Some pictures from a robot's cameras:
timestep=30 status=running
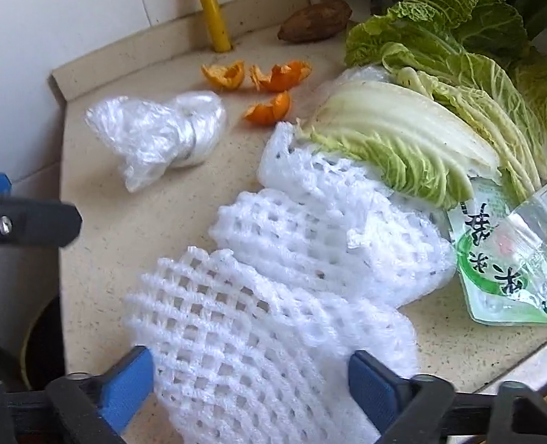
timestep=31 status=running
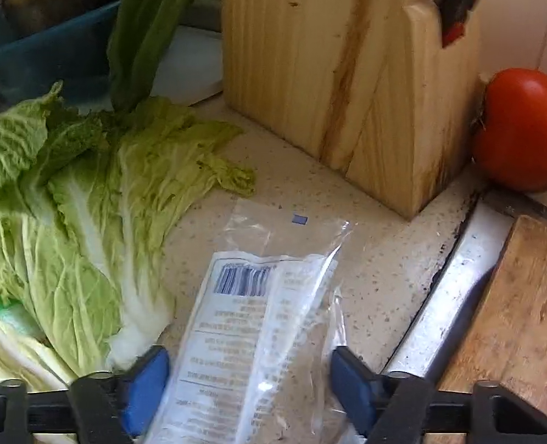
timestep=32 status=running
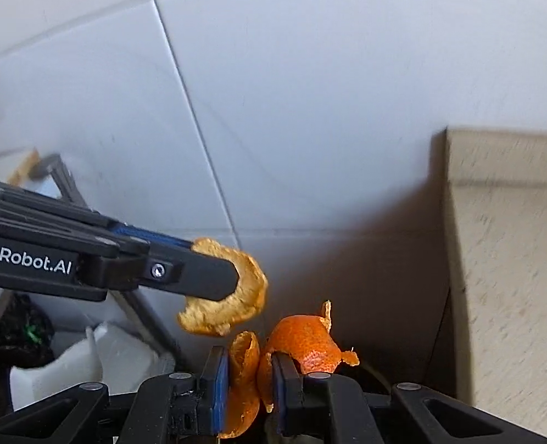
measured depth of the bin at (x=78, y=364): 50.7 cm
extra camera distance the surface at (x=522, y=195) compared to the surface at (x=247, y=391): 14.4 cm
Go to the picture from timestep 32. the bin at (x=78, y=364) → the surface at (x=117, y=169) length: 30.0 cm
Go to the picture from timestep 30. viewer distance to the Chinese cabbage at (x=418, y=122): 19.1 cm
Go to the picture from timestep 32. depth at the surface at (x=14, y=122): 36.7 cm
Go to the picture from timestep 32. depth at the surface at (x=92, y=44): 29.4 cm
